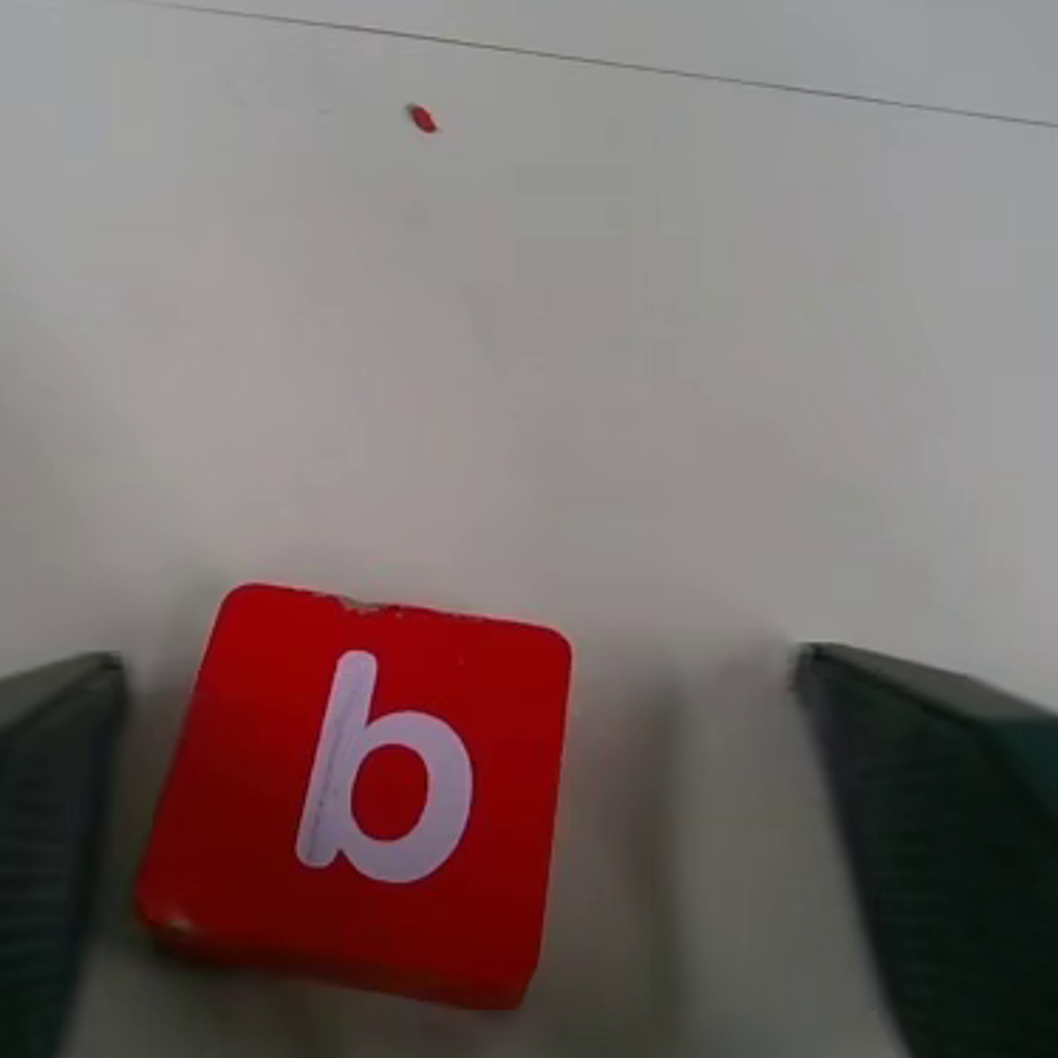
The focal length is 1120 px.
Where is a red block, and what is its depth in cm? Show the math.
Location: (357, 801)
Endpoints: (174, 766), (552, 823)
Apparent span = sqrt((552 - 174)**2 + (823 - 766)**2) = 382 px
True span ~ 3.2 cm
Distance from the camera = focal length * true span / apparent span = 1120 * 3.2 / 382 = 9.4 cm
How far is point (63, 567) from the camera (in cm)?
11.5
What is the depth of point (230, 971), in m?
0.097
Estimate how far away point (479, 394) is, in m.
0.127
